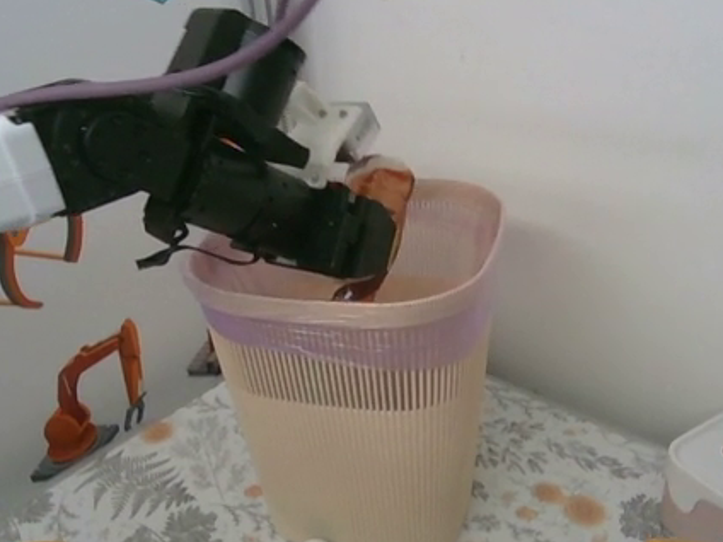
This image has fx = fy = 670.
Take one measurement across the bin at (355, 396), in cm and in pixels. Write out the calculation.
True span ≈ 22.5 cm
Edge pixels: (242, 430), (486, 350)
Span in pixels = √((486 − 242)² + (430 − 350)²) = 257 px
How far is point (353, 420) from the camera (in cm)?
53.1
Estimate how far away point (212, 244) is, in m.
0.578
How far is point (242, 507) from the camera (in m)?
0.719
